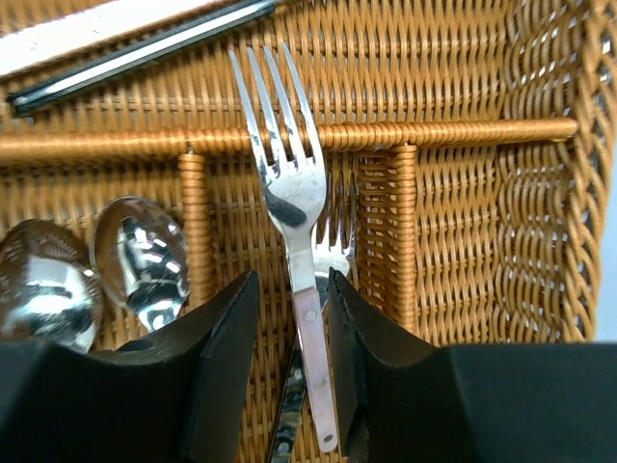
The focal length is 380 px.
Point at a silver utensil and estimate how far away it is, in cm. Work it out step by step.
Location: (138, 246)
Edge pixels: (99, 216), (183, 300)
Apparent span = sqrt((183 - 99)**2 + (300 - 216)**2) = 119 px
Physical span ~ 5.1 cm
Depth = focal length * physical span / apparent span = 380 * 5.1 / 119 = 16.3 cm
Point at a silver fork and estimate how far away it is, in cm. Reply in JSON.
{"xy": [292, 183], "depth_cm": 13.2}
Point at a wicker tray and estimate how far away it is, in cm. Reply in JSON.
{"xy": [483, 185], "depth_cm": 22.6}
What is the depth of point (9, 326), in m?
0.159
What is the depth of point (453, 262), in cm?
22.7
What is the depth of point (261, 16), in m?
0.169
